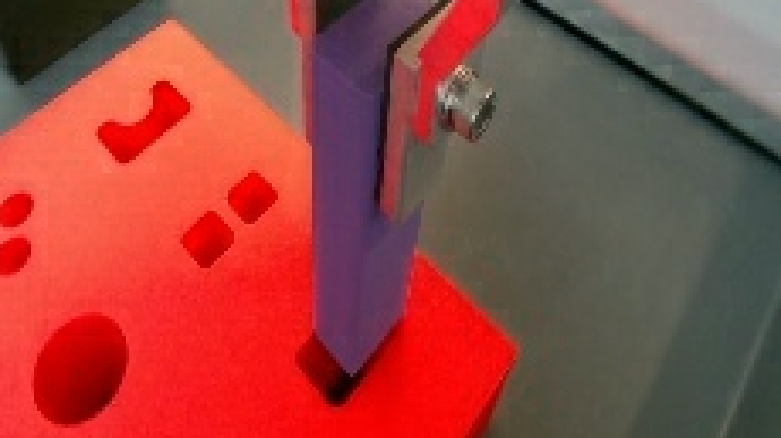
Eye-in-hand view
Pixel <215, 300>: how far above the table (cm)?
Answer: 4.9cm
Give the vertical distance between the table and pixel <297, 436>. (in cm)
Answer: 4.9cm
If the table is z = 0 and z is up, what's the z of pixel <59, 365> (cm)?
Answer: 4.0cm
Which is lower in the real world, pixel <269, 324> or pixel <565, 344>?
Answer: Pixel <565, 344>
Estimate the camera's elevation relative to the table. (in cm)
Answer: 22.9cm
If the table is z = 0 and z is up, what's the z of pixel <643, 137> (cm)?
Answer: 0.0cm
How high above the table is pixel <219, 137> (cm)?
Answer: 5.0cm
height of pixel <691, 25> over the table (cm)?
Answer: 19.2cm
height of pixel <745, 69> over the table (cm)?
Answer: 19.1cm
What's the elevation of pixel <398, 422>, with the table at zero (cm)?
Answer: 4.9cm
